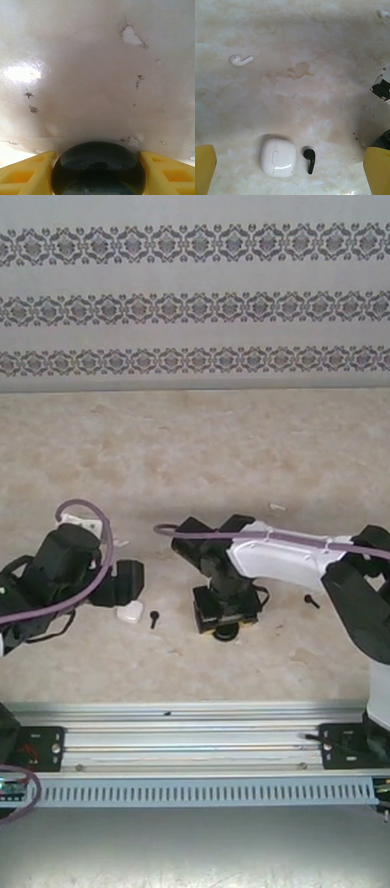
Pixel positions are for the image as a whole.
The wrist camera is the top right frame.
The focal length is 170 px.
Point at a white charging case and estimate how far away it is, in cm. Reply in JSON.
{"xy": [278, 157], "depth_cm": 20.9}
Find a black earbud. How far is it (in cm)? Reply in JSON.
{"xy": [311, 155], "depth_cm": 23.3}
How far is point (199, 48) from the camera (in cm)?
24.3
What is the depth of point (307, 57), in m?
0.283
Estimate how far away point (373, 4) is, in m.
0.360
